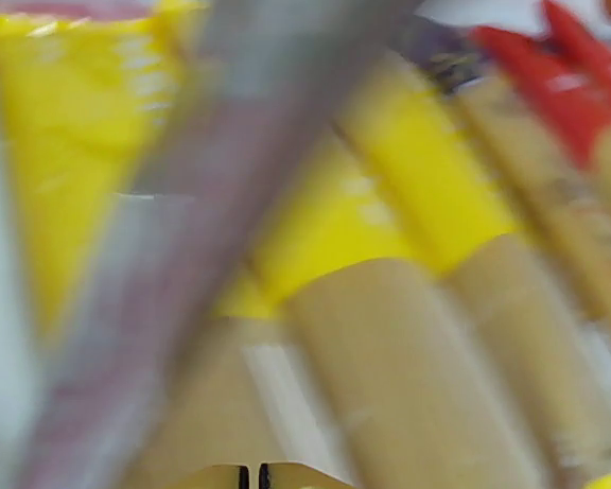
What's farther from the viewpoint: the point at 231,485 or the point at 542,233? the point at 542,233
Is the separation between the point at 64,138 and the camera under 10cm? no
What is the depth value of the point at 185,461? 18.4cm
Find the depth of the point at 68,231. 21.8cm
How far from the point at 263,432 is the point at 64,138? 12.1cm
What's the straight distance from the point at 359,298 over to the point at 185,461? 8.3cm
